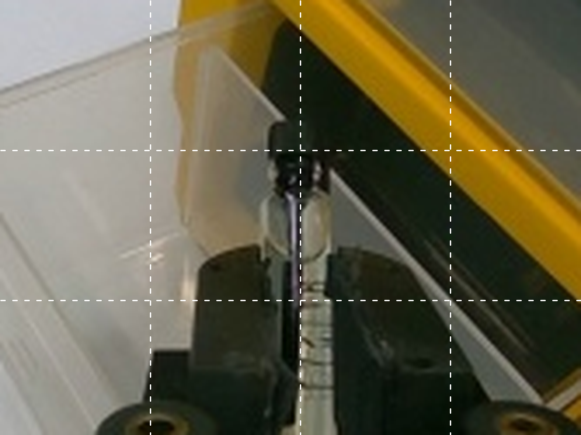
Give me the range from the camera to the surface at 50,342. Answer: 5.0 inches.
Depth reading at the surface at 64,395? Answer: 4.9 inches.
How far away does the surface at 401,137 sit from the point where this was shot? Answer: 7.2 inches.
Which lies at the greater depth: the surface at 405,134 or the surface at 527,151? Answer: The surface at 405,134.
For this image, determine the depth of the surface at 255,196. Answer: 7.9 inches.
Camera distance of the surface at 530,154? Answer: 6.0 inches.
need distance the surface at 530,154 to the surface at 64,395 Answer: 3.9 inches.
